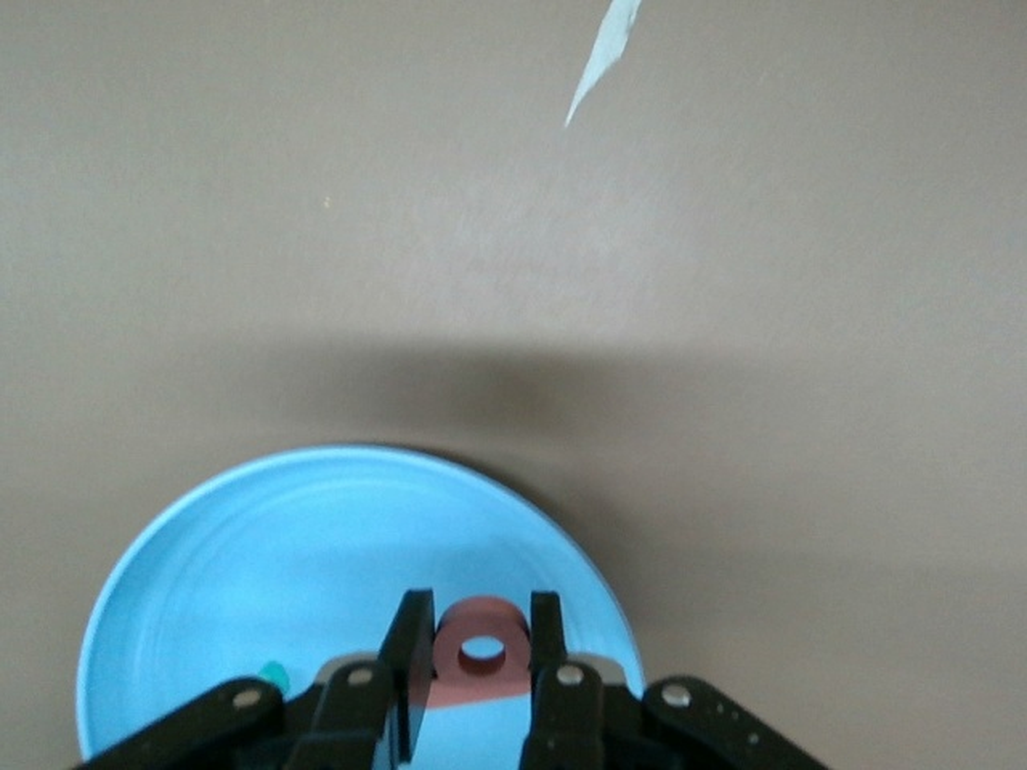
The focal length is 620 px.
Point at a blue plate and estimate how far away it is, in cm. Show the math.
Pixel: (283, 565)
Endpoints: (92, 615), (584, 557)
Size in pixels = √((584 − 92)² + (615 − 557)²) = 495 px
True size ≈ 16.7 cm
Distance = focal length × true size / size in pixels = 620 × 16.7 / 495 = 20.9 cm
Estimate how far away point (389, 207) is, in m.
0.213
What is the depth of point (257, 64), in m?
0.208
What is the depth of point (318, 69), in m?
0.207
